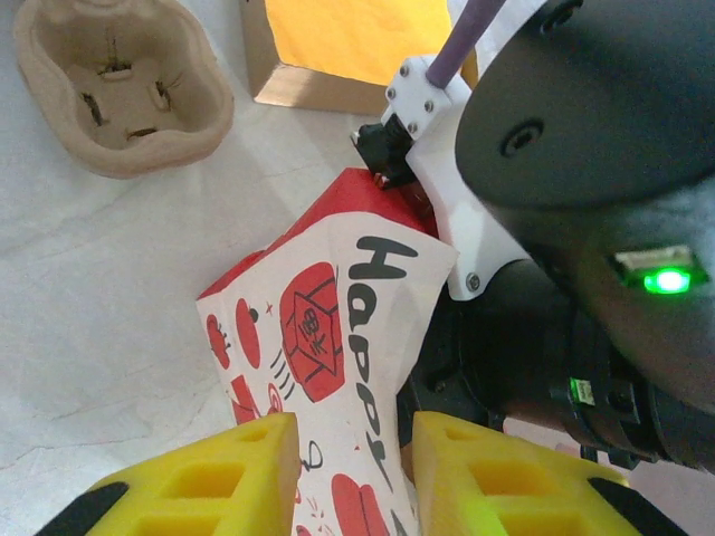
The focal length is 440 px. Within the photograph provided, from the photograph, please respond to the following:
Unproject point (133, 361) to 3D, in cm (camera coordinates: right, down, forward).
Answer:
(-14.3, 6.1, 28.7)

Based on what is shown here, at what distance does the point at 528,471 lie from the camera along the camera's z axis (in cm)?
6.9

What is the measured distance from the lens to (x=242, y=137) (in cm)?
34.8

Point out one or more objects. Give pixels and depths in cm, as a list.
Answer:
- pulp cup carrier (112, 89): 28.5 cm

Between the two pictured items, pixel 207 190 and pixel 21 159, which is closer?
pixel 21 159

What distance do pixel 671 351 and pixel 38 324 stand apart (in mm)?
311

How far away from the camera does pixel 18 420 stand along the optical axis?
25.2 cm

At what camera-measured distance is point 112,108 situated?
284 mm

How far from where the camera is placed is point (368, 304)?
0.13 m

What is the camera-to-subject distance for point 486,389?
0.470 feet

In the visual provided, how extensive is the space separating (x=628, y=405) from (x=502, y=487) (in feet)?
0.17

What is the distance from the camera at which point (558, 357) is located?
11.7cm

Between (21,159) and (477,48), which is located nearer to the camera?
(21,159)

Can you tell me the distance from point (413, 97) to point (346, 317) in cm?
7.6

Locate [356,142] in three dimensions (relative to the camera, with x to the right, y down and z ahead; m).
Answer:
(0.002, -0.048, 0.166)

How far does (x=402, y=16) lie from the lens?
0.41 meters

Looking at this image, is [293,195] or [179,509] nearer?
[179,509]

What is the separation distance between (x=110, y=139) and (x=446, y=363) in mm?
258
